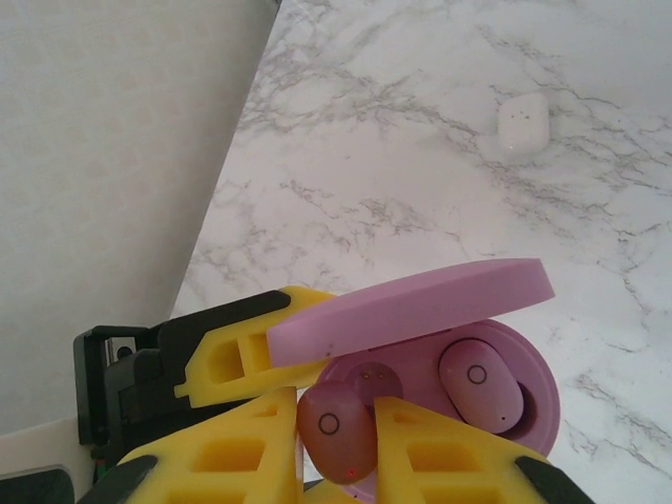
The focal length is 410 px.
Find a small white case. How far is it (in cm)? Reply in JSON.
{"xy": [522, 124], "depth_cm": 37.8}
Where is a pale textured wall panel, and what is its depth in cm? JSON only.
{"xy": [106, 158], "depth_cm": 57.8}
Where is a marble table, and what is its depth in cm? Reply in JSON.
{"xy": [420, 158], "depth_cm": 45.7}
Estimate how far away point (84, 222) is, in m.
0.574
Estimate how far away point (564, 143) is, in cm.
37.4
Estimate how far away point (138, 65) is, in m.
0.585
